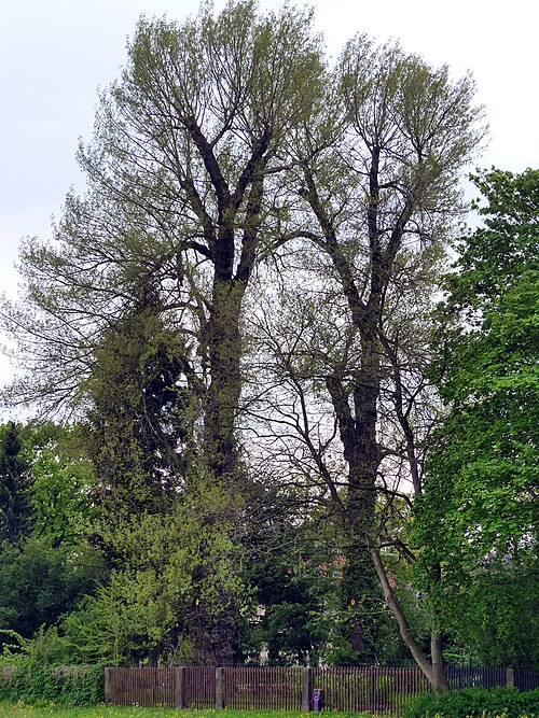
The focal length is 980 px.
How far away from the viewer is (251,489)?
25.8 metres

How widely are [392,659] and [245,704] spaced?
19.2 ft

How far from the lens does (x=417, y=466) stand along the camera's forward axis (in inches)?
976

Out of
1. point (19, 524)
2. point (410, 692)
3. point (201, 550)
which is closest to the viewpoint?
point (410, 692)

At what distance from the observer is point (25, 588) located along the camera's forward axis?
42781 millimetres

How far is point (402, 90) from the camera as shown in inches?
1220

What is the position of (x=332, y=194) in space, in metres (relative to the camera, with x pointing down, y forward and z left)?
(-4.95, 29.53, -1.89)

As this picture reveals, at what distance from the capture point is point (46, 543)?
153 feet

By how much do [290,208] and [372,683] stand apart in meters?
14.4

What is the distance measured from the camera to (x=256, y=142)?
1294 inches

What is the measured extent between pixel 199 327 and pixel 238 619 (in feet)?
34.8

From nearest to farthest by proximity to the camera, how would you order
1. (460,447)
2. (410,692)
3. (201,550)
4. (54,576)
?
(460,447) → (410,692) → (201,550) → (54,576)

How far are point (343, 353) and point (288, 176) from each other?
869 centimetres

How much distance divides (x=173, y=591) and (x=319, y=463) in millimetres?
7813

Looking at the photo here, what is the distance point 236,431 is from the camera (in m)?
28.2

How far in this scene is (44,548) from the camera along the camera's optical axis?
146 ft

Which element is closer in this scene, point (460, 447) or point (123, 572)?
point (460, 447)

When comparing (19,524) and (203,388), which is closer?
(203,388)

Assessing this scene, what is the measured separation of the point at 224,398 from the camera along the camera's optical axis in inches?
1092

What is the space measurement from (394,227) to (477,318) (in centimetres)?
609

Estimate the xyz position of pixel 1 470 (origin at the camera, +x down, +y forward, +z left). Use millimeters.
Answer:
(6255, 54906, 14946)

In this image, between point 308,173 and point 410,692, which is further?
point 308,173

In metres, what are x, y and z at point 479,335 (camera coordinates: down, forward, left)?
(-0.53, 21.81, -4.65)
